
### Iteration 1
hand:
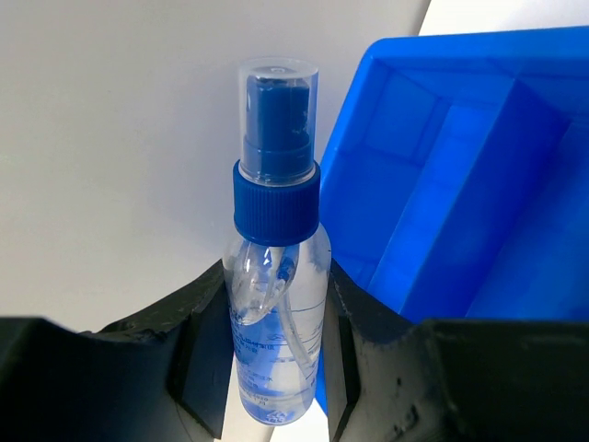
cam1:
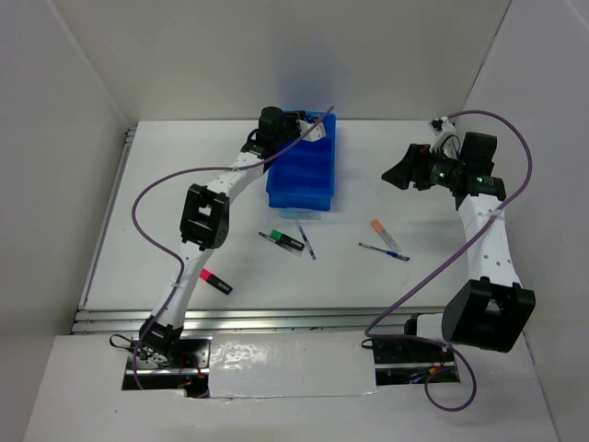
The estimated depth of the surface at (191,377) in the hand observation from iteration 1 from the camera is 76 millimeters.

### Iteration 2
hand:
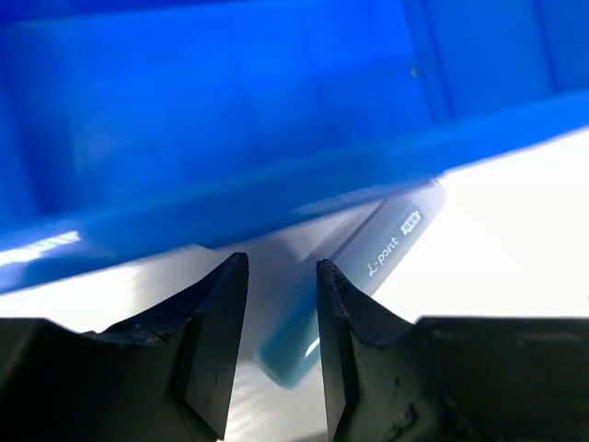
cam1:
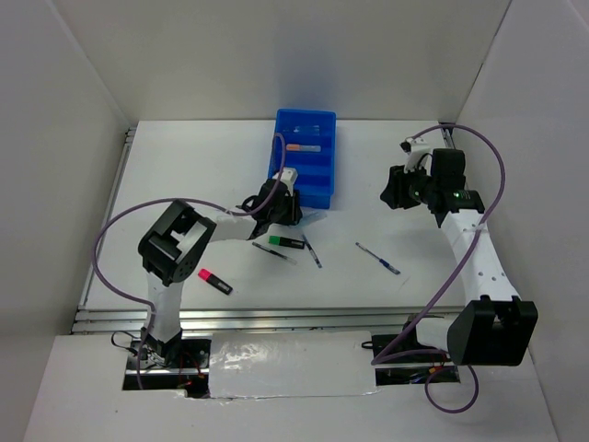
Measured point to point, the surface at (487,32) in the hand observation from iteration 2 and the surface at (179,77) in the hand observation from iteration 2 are 125 millimeters apart.
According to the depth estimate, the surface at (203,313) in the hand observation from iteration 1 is 87 millimeters from the camera.
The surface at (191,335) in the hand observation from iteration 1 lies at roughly 77 millimeters from the camera.
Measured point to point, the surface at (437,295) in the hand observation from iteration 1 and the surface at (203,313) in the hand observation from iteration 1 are 156 millimeters apart.
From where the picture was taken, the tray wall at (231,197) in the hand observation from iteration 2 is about 78 millimeters away.
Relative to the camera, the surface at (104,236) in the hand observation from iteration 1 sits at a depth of 233 millimeters.
